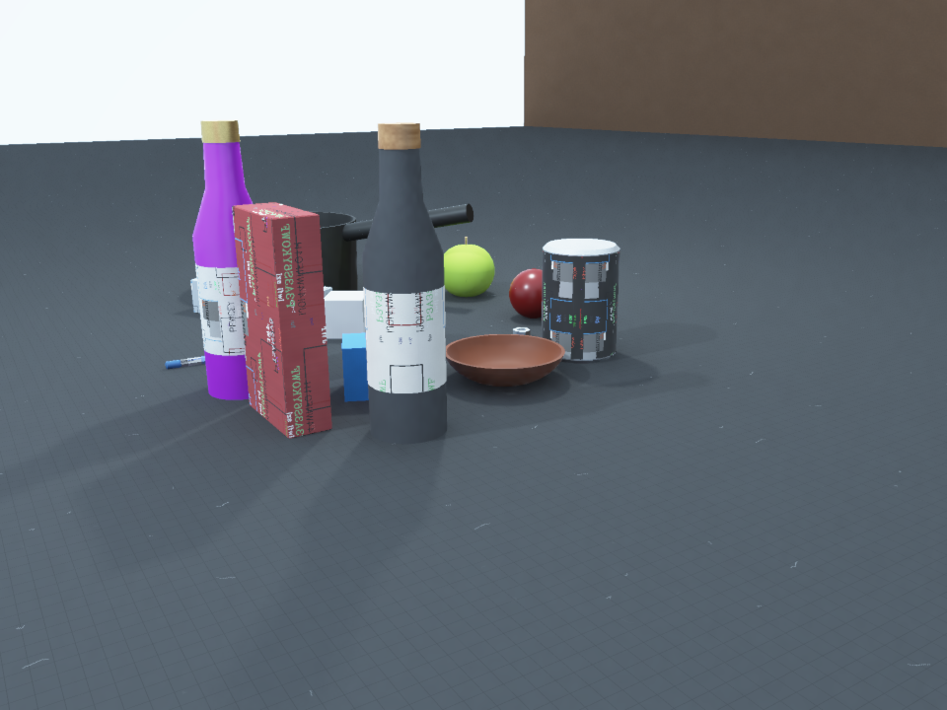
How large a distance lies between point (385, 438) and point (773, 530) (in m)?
0.284

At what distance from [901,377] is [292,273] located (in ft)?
1.800

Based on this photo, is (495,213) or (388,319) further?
(495,213)

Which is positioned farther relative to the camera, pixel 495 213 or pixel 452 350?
pixel 495 213

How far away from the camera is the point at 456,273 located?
107.7cm

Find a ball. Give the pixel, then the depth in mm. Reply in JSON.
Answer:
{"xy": [527, 293], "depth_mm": 974}

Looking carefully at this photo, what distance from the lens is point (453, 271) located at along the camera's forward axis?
42.44 inches

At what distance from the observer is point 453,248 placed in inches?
43.06

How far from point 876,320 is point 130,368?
0.797m

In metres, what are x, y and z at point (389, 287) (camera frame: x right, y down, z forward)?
(-0.060, -0.048, 0.619)

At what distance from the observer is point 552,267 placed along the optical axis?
82.3 cm

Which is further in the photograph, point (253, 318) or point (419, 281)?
point (253, 318)

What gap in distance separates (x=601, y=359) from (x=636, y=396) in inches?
3.94

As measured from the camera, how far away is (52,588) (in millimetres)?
467

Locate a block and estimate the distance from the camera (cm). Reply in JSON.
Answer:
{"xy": [344, 314], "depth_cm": 92.0}

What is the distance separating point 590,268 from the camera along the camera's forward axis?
80.9 cm

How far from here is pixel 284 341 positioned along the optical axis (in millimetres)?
643

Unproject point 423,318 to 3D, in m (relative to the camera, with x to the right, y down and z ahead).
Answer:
(-0.036, -0.027, 0.629)

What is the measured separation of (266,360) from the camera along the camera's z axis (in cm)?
67.7
